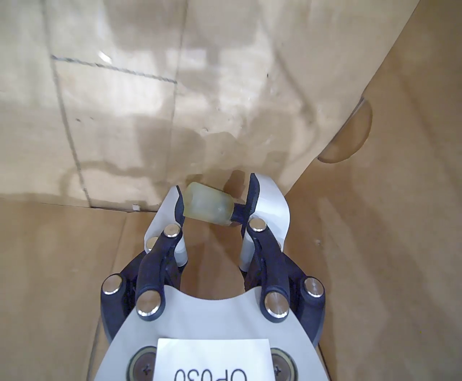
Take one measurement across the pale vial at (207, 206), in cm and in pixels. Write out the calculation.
Real size ≈ 2.5 cm
Edge pixels: (204, 221), (212, 187)
Size in pixels = √((212 − 204)² + (221 − 187)²) = 35 px
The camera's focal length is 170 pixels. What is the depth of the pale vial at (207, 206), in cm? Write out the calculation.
Distance = focal length × real size / size in pixels = 170 × 2.5 / 35 = 12.1 cm
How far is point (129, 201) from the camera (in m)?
0.140
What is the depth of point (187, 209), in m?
0.118
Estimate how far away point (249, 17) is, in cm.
7.1
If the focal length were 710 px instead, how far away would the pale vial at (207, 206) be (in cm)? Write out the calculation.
Distance = focal length × real size / size in pixels = 710 × 2.5 / 35 = 50.7 cm
